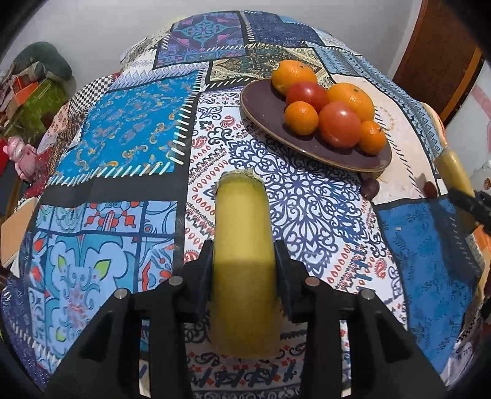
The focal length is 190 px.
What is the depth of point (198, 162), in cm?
16.1
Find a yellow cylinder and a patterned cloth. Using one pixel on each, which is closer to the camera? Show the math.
Yellow cylinder: pixel (244, 308), depth ≈ 8.3 cm
Patterned cloth: pixel (125, 211), depth ≈ 13.0 cm
Comparison: 8.3 < 13.0
Closer: yellow cylinder
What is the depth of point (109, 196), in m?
0.136
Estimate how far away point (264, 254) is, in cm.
10.0
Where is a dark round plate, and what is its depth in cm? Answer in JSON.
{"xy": [261, 103], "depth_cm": 19.6}
